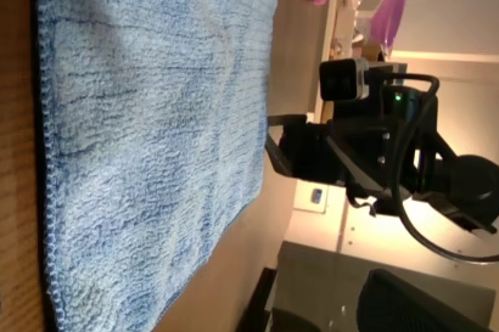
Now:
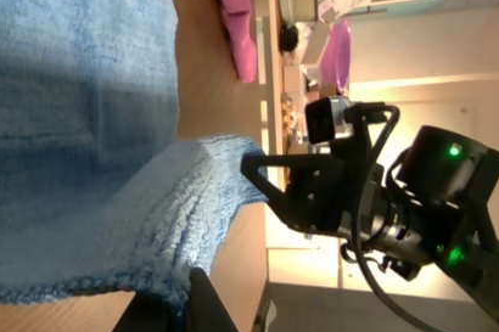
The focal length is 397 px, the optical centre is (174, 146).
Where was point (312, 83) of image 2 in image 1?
[358, 38]
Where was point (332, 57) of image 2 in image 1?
[386, 13]
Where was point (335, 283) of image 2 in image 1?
[334, 248]
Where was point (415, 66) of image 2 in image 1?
[462, 40]
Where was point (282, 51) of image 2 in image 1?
out of view
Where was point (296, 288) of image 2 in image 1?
[295, 247]
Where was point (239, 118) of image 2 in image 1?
[302, 43]
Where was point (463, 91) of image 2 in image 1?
out of view
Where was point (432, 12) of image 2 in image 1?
out of view
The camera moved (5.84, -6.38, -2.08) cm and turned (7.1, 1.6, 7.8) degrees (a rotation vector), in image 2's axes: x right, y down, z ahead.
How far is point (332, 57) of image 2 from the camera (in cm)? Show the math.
Same point in image 1: (386, 13)
Lens distortion: small
Corrected for the turn = (386, 13) rotated by (-7.1, -1.6, -7.8) degrees = (349, 42)
Parallax in x = 349 − 332 = 17 px
Pixels from centre = 349 − 174 = 175 px
Depth = (focal length × move right − pixels from centre × move ahead) ÷ parallax = (397 × 5.84 − 175 × (-2.08)) ÷ 17 = (2318.48 − (-364)) ÷ 17 = 2682.48 ÷ 17 = 157.8 cm
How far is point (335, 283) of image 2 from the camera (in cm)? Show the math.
Same point in image 1: (334, 248)
Lens distortion: small
Corrected for the turn = (334, 248) rotated by (-7.1, -1.6, -7.8) degrees = (343, 278)
Parallax in x = 343 − 335 = 8 px, too small to triangulate
Depth by eye ≈ 321.9 cm
